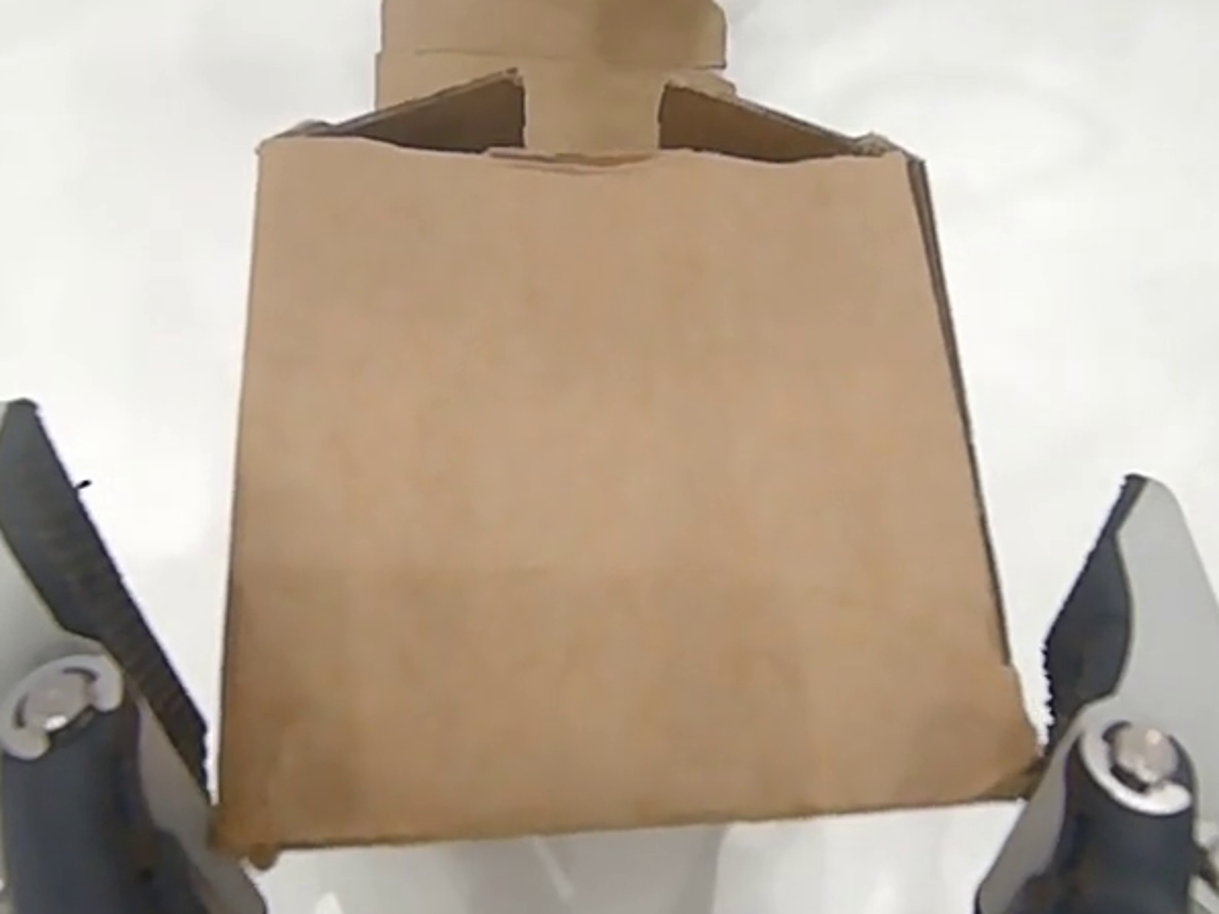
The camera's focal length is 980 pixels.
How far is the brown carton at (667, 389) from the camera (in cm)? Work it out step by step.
Real size ≈ 8.0 cm
Edge pixels: (239, 422), (953, 368)
Size in pixels = √((953 − 239)² + (422 − 368)²) = 716 px
Depth = focal length × real size ÷ size in pixels = 980 × 8.0 ÷ 716 = 10.9 cm
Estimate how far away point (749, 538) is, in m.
0.10
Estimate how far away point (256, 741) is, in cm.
9.0
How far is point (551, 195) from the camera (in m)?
0.12
